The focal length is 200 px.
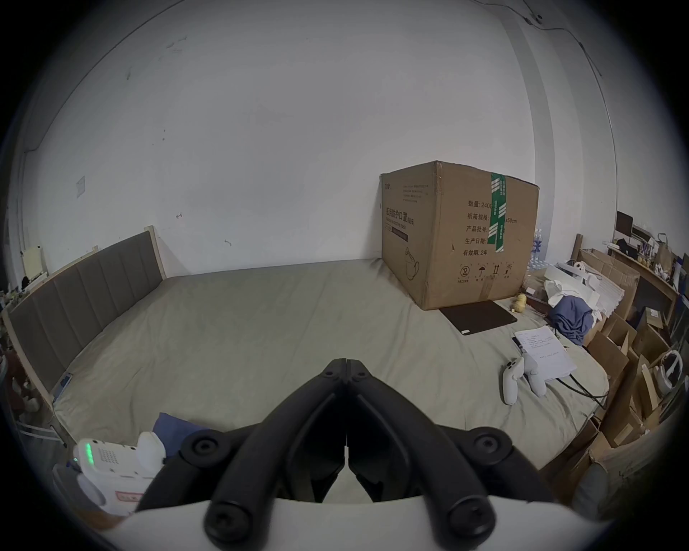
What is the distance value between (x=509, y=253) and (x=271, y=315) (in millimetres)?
927

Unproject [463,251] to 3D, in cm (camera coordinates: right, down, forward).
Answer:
(39.7, -8.2, 60.3)

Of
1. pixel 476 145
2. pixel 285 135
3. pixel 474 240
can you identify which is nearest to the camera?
pixel 474 240

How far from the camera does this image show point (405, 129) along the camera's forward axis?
951 mm

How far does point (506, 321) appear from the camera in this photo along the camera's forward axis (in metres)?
0.563

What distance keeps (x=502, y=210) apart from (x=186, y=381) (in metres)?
1.103

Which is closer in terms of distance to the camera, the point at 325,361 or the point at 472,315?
the point at 325,361

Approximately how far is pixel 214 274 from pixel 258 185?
58.8 cm

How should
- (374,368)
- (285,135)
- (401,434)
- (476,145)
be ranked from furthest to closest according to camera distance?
(476,145)
(285,135)
(374,368)
(401,434)

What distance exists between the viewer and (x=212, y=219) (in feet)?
3.394

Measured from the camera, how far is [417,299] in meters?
0.731

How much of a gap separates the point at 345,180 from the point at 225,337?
95.4cm

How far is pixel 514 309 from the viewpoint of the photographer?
61.4 centimetres

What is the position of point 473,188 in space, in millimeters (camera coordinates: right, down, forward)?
(408, -277, 523)

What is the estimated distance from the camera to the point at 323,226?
1144 mm

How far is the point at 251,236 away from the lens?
1110 mm

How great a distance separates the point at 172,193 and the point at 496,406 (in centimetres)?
173.4

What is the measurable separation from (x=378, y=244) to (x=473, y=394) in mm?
992

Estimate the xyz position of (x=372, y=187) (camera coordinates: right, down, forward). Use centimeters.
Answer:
(15.9, -50.2, 108.3)

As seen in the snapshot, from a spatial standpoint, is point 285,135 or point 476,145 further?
point 476,145

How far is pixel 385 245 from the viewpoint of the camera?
3.712 ft

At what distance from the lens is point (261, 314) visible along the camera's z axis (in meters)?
0.681

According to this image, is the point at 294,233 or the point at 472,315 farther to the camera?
the point at 294,233
